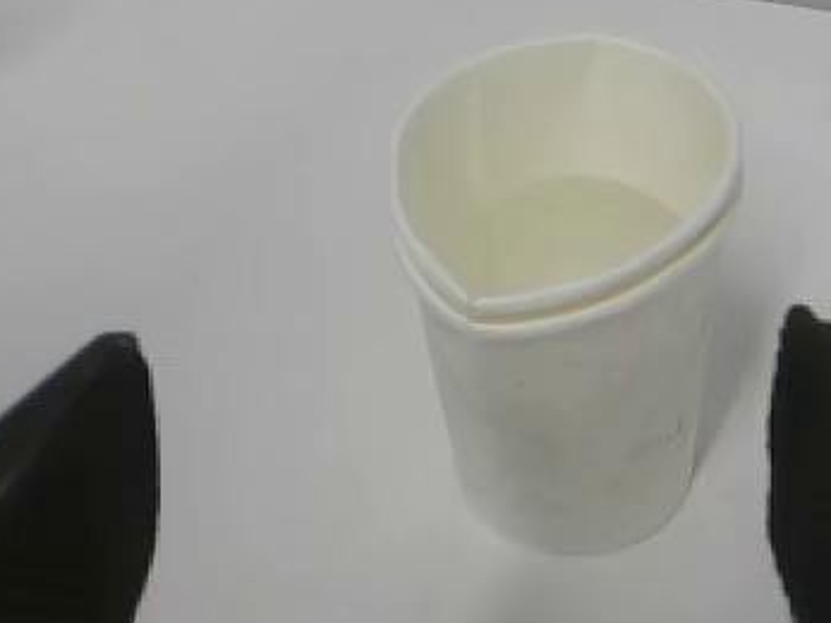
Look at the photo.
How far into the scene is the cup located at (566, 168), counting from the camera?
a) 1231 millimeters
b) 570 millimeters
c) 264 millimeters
c
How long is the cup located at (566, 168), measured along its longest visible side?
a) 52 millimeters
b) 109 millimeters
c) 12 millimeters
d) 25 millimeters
b
